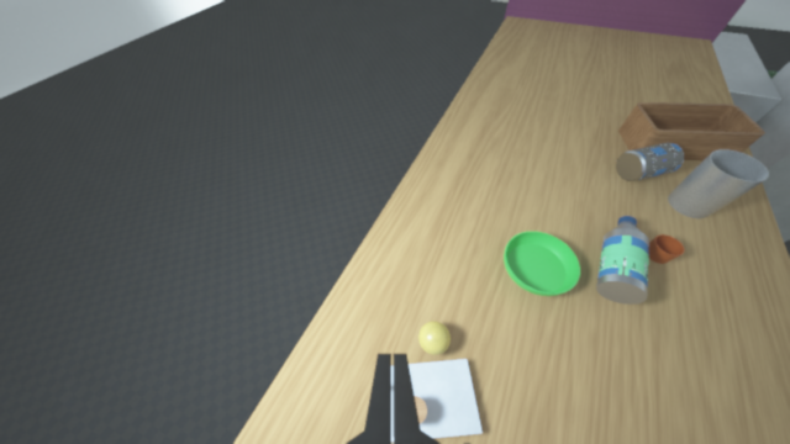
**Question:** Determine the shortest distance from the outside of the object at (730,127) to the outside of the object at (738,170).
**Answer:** 0.111 meters

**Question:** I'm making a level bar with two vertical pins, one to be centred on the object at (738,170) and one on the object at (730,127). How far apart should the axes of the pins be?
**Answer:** 0.228 meters

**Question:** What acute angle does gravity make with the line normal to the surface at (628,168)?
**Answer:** 90°

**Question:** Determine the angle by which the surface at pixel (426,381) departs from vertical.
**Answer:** 90°

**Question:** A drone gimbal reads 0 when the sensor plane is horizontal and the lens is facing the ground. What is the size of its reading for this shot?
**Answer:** 36°

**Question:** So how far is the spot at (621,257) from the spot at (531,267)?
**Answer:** 0.148 meters

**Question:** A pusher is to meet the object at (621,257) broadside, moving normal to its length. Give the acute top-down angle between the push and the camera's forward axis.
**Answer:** 61°

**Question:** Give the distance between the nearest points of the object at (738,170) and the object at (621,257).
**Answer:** 0.149 meters

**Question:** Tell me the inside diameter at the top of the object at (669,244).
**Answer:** 0.045 meters

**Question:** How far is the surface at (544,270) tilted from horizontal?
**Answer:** 0°

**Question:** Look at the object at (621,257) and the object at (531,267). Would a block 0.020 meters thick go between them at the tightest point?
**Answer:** yep

